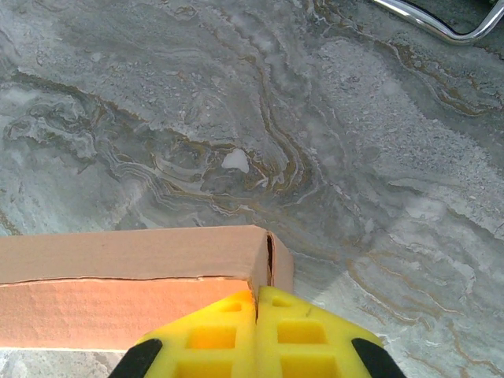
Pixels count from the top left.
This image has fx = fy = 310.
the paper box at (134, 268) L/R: Left.
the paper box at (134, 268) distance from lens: 107 mm.
